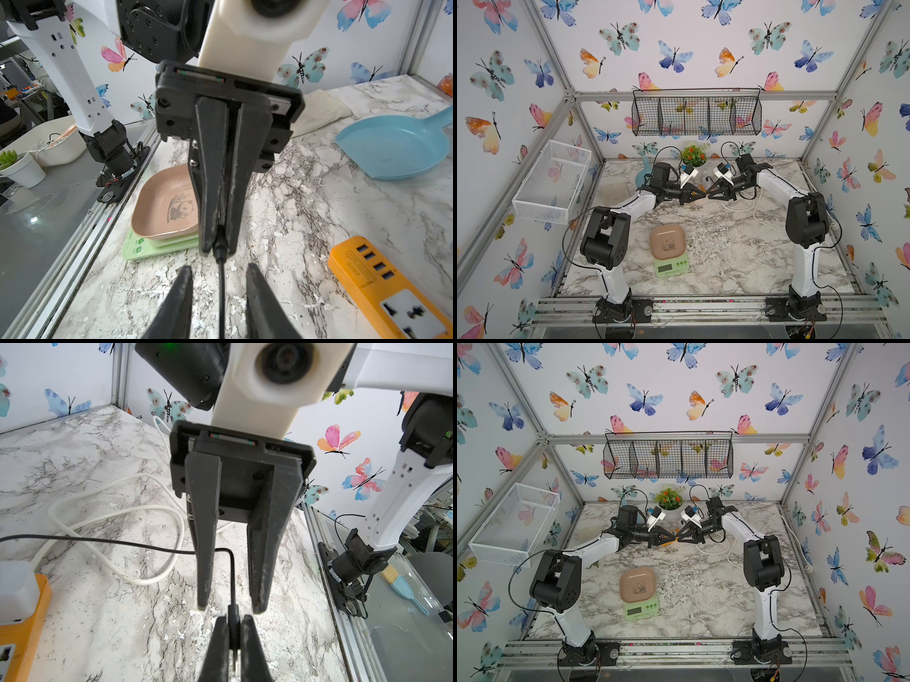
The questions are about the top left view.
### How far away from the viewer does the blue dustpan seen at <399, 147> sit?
36.4 centimeters

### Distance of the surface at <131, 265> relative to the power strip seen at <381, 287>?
35.1 centimeters

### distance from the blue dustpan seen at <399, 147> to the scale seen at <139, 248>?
49.2 centimeters

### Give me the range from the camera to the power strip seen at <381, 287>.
20.9 centimeters

